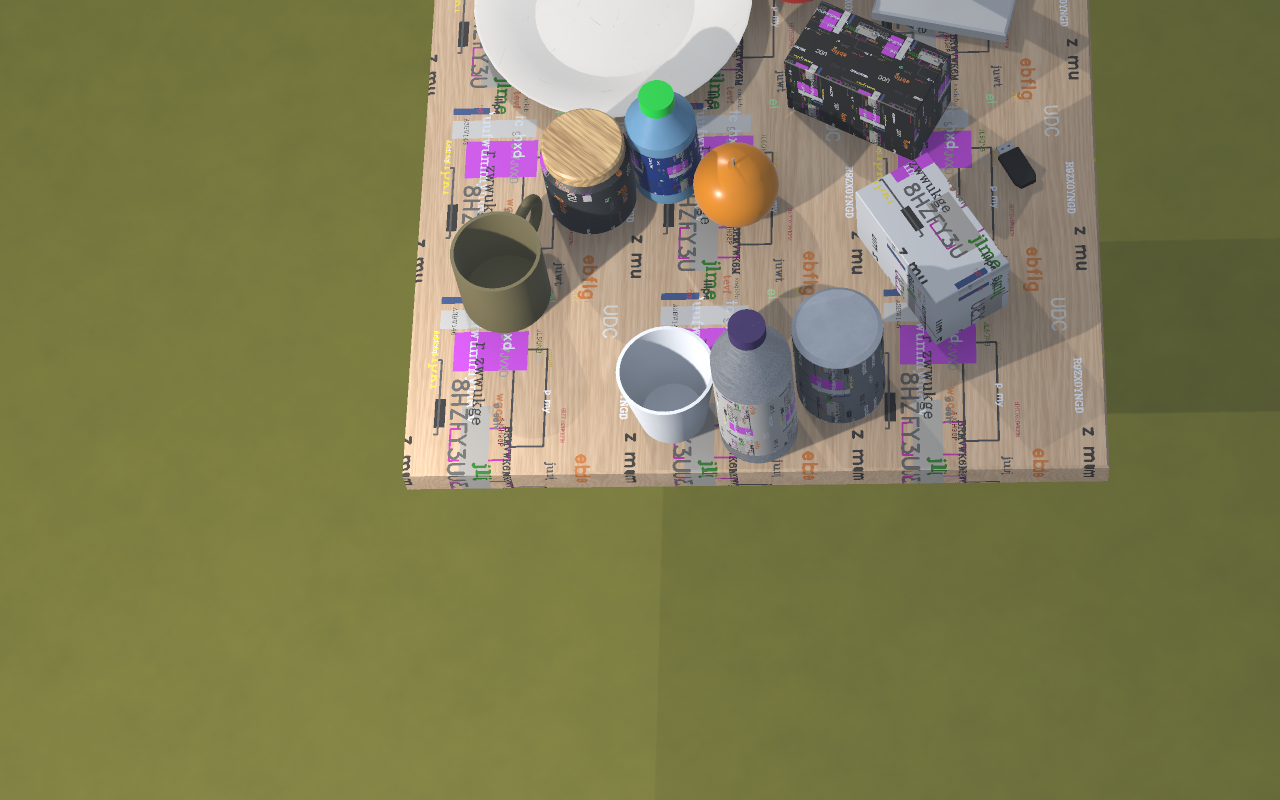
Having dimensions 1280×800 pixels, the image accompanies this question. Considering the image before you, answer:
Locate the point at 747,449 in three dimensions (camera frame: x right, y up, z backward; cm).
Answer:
(8.8, -4.1, -253.0)

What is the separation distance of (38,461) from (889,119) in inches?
48.97

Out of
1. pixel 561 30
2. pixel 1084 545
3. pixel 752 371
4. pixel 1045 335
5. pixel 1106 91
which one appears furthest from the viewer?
pixel 1106 91

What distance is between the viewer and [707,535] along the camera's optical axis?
131.13 inches

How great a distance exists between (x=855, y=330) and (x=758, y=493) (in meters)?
0.887

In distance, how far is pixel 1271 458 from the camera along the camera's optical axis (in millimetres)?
3312

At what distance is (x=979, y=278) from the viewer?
8.287ft

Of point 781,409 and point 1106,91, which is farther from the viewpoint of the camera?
point 1106,91

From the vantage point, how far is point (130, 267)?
139.51 inches

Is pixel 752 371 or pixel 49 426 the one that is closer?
pixel 752 371

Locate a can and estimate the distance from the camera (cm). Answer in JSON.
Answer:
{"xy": [839, 355], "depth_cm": 246.7}

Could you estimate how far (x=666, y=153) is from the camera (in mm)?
2594

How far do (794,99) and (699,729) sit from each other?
32.40 inches

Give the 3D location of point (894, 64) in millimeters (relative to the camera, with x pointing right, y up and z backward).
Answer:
(217, 286, -2623)

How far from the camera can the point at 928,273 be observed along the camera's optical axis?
2532 millimetres

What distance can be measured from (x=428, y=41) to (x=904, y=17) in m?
1.050

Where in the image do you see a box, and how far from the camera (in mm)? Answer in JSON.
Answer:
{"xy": [932, 248], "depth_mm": 2542}

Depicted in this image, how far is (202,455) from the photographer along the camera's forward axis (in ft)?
11.246

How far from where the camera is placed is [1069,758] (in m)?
3.183
